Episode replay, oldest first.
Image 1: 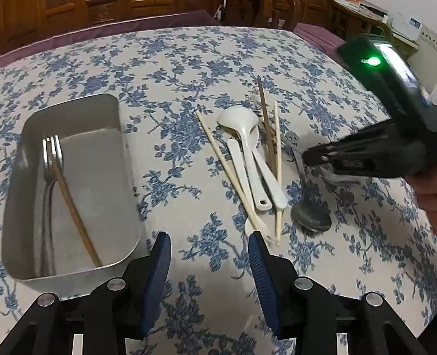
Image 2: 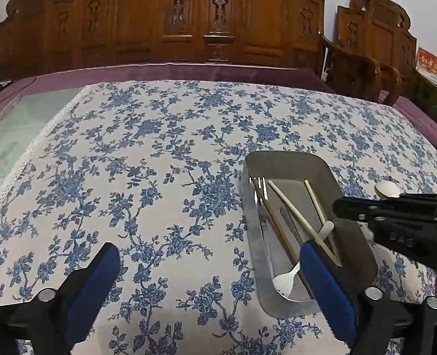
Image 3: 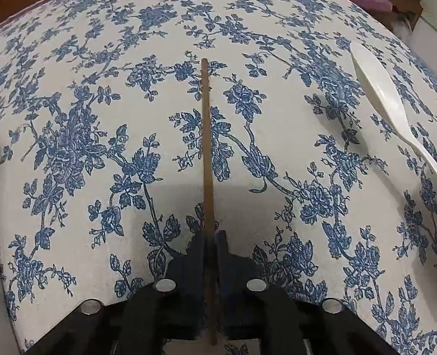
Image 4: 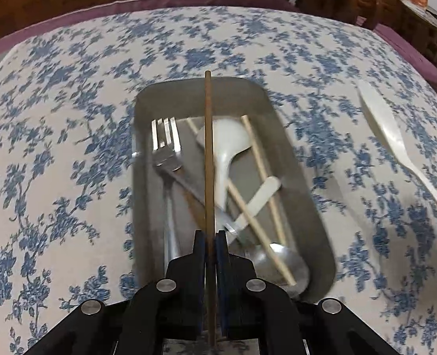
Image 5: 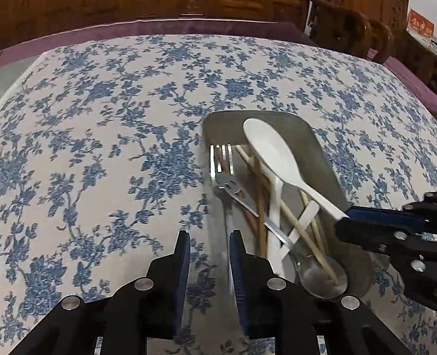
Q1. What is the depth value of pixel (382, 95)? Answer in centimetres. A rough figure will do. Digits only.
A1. 47

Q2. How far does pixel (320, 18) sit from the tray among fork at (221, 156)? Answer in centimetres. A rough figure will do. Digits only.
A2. 104

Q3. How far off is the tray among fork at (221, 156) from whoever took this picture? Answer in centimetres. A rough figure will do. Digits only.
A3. 26

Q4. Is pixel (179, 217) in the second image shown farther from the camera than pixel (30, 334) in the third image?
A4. yes

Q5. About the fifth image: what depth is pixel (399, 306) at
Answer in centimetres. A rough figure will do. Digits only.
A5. 18

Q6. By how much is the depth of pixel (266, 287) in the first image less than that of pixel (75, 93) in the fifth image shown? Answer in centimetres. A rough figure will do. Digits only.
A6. 26

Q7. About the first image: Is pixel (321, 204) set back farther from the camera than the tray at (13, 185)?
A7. yes

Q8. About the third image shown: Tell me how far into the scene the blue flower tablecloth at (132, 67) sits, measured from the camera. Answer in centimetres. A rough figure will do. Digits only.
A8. 19

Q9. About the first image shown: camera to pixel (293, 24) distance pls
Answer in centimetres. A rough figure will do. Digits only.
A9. 75

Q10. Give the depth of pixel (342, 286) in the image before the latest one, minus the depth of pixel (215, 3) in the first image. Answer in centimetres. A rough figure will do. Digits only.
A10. -86

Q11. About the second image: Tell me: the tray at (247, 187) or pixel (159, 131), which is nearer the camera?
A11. tray at (247, 187)

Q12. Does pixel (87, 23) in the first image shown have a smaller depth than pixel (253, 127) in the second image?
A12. no

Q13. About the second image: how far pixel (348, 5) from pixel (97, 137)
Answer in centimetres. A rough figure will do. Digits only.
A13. 156

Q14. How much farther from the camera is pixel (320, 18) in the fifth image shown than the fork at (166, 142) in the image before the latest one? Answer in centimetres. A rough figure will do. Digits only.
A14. 64

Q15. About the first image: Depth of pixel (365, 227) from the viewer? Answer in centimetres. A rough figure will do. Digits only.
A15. 25

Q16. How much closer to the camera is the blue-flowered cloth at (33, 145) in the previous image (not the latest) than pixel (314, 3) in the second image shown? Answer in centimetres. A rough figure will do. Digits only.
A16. 81

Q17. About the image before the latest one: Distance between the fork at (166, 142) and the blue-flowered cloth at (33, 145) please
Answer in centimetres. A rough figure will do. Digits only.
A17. 18

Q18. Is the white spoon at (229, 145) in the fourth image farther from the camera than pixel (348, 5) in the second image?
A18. no

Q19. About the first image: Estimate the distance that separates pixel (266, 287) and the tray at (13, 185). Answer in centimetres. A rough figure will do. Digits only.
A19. 23

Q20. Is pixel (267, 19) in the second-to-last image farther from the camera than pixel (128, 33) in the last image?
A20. no

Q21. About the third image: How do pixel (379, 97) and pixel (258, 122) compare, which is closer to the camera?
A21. pixel (379, 97)

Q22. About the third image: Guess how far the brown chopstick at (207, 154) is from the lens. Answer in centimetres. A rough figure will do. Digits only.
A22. 15

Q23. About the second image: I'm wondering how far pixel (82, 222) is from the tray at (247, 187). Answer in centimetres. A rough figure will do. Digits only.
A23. 22

